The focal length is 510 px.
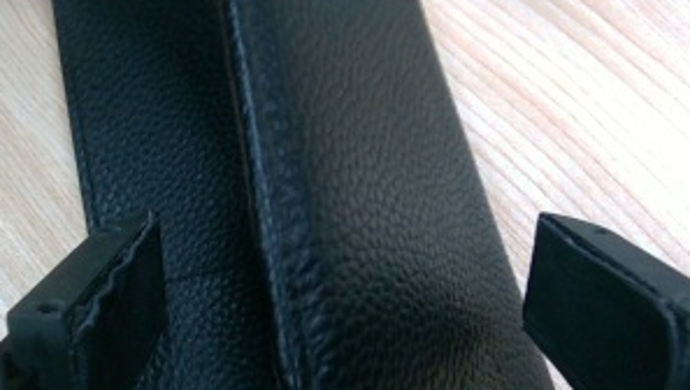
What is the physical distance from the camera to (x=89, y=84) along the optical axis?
0.13 metres

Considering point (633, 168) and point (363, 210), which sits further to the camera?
point (633, 168)

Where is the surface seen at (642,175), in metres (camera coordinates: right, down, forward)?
(0.091, -0.006, 0.163)

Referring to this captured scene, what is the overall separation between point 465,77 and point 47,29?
4.92 inches

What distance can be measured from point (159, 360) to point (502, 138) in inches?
4.54

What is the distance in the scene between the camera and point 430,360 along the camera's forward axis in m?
0.09

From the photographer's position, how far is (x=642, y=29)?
0.590ft

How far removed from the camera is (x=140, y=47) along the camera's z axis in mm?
126

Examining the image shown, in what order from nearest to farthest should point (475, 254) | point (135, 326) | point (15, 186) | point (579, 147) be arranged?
point (135, 326) → point (475, 254) → point (15, 186) → point (579, 147)

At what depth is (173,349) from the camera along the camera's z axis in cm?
9.8

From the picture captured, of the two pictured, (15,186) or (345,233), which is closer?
(345,233)

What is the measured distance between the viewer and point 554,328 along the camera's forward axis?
0.09 meters

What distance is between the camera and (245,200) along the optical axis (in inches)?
4.45

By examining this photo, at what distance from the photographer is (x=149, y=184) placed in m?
0.11

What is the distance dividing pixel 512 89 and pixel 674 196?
5.9cm

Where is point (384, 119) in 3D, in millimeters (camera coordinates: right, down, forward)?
(8, -15, 102)

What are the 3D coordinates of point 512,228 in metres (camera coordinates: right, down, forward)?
(0.047, 0.010, 0.149)

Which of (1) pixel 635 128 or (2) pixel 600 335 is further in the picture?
(1) pixel 635 128

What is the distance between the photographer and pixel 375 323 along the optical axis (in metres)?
0.09

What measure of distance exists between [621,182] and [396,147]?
9.5 centimetres

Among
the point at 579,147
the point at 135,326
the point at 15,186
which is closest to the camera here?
the point at 135,326

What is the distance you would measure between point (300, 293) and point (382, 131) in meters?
0.04
